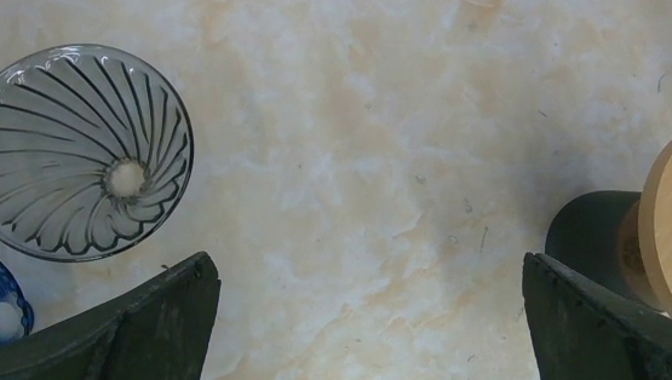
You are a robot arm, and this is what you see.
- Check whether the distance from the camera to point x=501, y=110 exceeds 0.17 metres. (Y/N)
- Y
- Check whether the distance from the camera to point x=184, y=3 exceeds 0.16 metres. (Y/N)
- Y
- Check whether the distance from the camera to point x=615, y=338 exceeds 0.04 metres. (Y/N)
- Y
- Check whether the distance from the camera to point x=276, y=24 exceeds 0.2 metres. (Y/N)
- Y
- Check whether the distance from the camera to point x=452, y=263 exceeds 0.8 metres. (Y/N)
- N
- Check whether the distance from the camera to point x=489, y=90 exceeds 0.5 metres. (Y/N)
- N
